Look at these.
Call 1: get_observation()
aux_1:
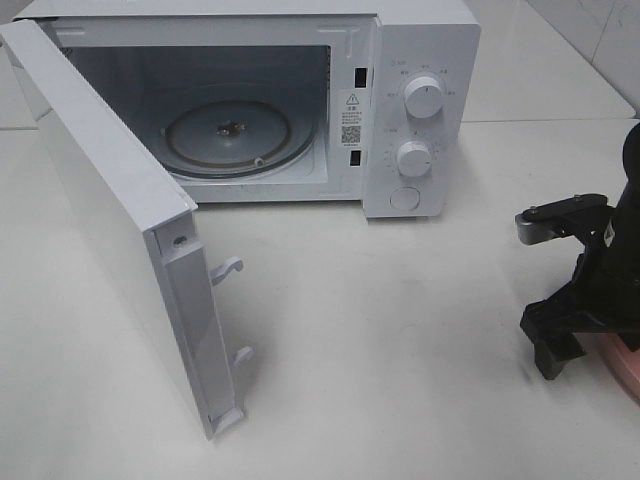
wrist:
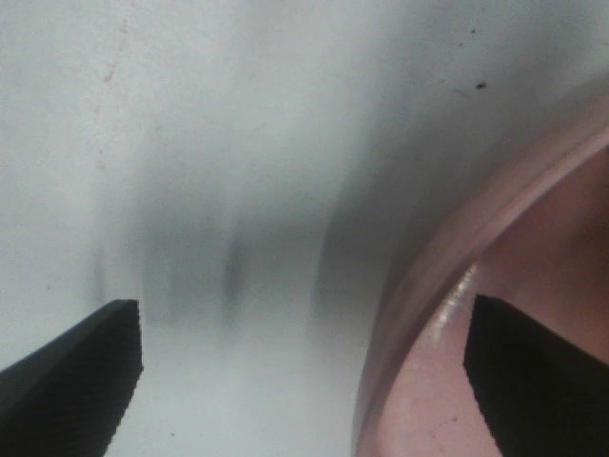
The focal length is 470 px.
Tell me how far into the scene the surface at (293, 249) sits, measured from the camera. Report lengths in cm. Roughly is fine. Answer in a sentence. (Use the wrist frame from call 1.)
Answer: From where the picture was taken, the surface at (293, 249) is about 13 cm away.
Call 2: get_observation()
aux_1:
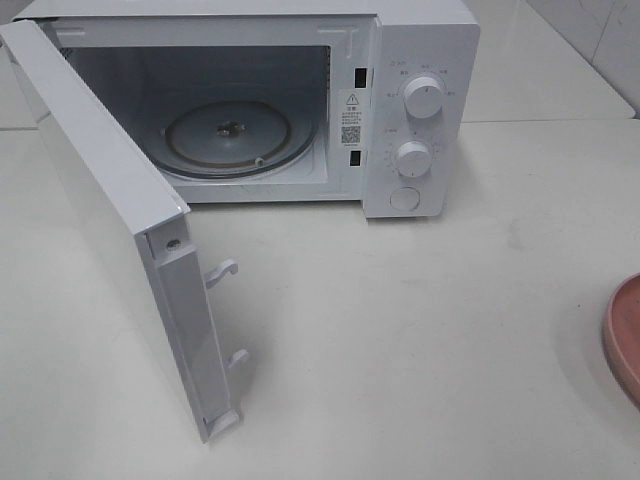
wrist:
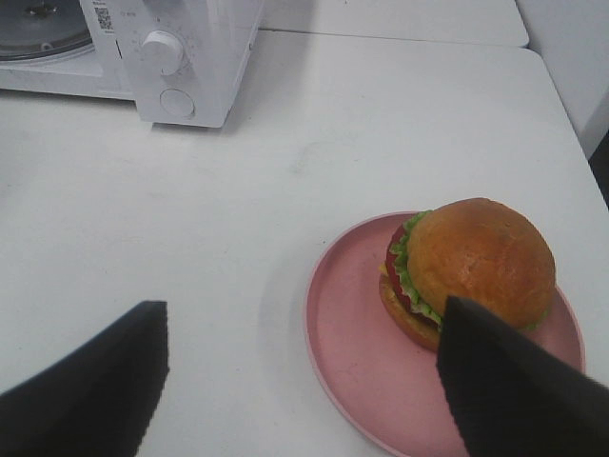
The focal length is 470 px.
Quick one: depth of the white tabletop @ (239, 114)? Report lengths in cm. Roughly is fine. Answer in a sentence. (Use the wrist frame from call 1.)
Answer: The z-distance from the camera to the white tabletop @ (239, 114) is 12 cm.
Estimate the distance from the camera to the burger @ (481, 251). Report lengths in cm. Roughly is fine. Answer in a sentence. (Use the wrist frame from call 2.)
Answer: The z-distance from the camera to the burger @ (481, 251) is 30 cm.
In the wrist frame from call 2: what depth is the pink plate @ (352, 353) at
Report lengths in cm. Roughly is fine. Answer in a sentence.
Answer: The pink plate @ (352, 353) lies at roughly 37 cm from the camera.
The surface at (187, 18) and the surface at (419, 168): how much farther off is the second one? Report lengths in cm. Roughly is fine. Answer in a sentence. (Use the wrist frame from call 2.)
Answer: The depth gap between the surface at (187, 18) and the farther surface at (419, 168) is 9 cm.
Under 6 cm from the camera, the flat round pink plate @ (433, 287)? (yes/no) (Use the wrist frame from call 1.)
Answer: no
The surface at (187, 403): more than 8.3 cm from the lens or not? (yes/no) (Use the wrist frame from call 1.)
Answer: yes
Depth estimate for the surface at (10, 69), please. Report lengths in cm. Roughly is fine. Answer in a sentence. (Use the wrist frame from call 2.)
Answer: The surface at (10, 69) has a depth from the camera of 53 cm.
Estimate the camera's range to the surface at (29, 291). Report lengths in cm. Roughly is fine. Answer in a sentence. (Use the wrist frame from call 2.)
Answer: The surface at (29, 291) has a depth from the camera of 40 cm.
